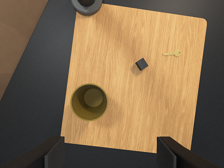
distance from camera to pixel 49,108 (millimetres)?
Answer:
461 millimetres
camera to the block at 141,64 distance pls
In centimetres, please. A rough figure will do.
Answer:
44 centimetres
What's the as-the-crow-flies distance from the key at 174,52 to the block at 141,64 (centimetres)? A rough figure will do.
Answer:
11 centimetres
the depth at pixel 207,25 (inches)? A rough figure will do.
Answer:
19 inches
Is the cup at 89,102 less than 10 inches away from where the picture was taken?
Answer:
no
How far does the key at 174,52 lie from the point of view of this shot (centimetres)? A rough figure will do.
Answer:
47 centimetres
